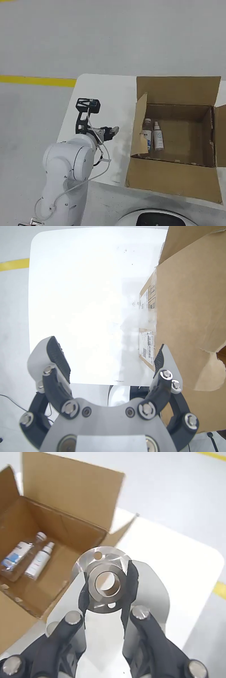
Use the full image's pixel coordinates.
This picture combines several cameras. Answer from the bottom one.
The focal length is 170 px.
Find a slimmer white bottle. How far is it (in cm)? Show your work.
Pixel: (39, 562)
Edges: (29, 577), (52, 542)
Size in the image = sqrt((52 - 29)^2 + (577 - 542)^2) = 42 px
Actual size ≈ 13.7 cm
Depth = focal length * actual size / size in the image = 170 * 13.7 / 42 = 55.5 cm
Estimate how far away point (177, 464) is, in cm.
172.2
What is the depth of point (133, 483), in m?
1.633
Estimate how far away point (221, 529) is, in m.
1.304
